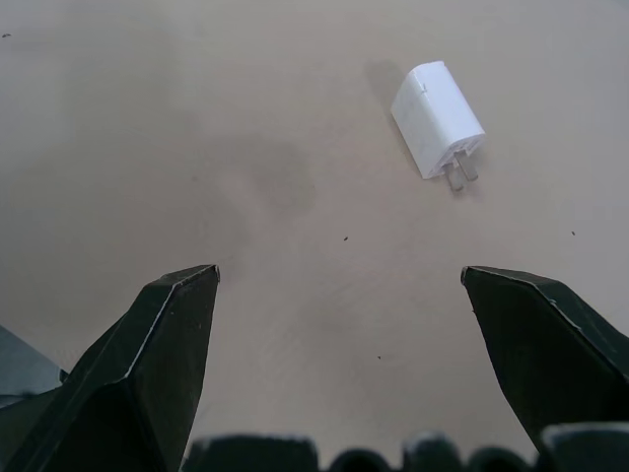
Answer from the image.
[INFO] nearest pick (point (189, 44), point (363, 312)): point (363, 312)
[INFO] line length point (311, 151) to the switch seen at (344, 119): no switch in view
